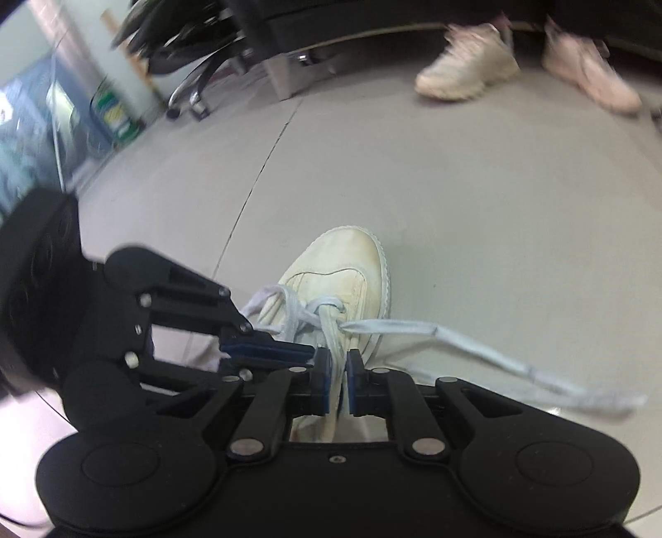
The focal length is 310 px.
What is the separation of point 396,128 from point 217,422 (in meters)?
0.448

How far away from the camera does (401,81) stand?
514 mm

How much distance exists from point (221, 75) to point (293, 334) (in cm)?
152.8

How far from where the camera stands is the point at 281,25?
0.456m

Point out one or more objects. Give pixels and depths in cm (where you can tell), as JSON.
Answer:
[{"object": "lace", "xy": [331, 335]}, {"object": "long loose length", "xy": [476, 348], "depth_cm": 20.1}]

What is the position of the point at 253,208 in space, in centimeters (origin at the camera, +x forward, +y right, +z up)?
(39.7, -11.5, 10.4)

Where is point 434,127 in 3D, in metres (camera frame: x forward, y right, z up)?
(0.381, 0.136, 0.224)

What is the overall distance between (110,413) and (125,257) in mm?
97

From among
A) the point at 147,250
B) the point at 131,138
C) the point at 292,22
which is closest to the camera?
the point at 147,250

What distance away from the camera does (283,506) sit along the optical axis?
4.1 centimetres

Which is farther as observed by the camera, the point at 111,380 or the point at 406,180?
the point at 406,180

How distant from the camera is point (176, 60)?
27.02 inches

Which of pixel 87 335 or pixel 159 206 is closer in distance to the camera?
pixel 87 335

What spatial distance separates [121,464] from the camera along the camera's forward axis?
0.042m

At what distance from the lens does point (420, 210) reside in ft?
0.979

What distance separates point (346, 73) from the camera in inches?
25.08

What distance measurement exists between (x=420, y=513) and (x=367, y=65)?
0.844 meters

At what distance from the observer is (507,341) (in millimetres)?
199
